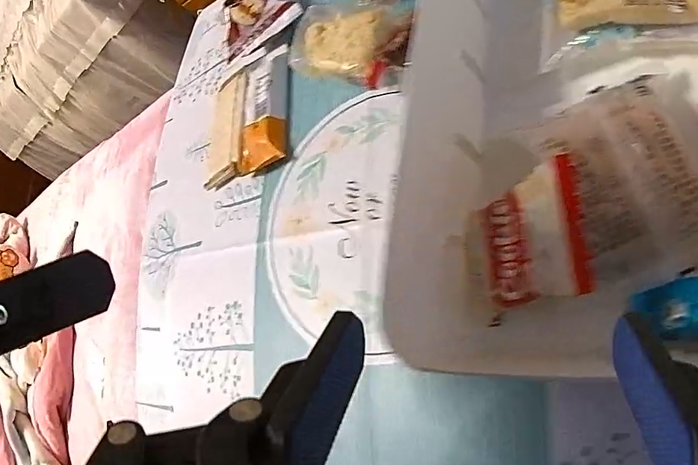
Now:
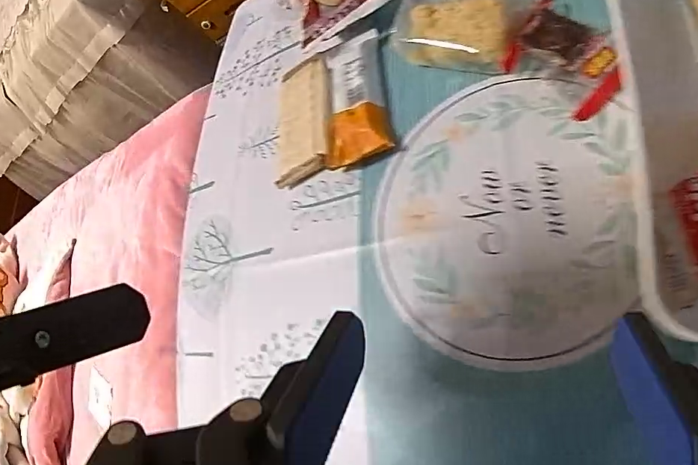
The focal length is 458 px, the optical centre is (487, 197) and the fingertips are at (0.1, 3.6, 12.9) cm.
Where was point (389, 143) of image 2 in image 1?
[281, 154]
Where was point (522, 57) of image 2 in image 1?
[385, 72]
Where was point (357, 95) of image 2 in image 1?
[262, 109]
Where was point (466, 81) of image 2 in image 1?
[349, 94]
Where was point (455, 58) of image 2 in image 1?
[337, 74]
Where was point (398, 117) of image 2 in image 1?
[294, 128]
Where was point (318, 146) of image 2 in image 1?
[233, 155]
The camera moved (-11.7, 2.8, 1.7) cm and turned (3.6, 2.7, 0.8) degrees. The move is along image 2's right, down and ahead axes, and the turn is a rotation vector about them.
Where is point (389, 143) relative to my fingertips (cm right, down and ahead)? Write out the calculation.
Same point in image 1: (281, 154)
Lens distortion: too large to triangulate
Depth by eye ≈ 33.0 cm
Right of the camera ≈ -7.2 cm
Down from the camera ≈ -4.0 cm
Offset = (right, down, depth) − fingertips = (-7.2, -4.0, 33.0) − (0.1, 3.6, 12.9) = (-7.3, -7.6, 20.1) cm
Between the fingers? no
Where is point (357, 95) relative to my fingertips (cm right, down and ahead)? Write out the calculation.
Same point in image 1: (262, 109)
Lens distortion: too large to triangulate
Depth by eye ≈ 34.8 cm
Right of the camera ≈ -10.3 cm
Down from the camera ≈ -8.2 cm
Offset = (right, down, depth) − fingertips = (-10.3, -8.2, 34.8) − (0.1, 3.6, 12.9) = (-10.4, -11.8, 21.9) cm
Between the fingers? no
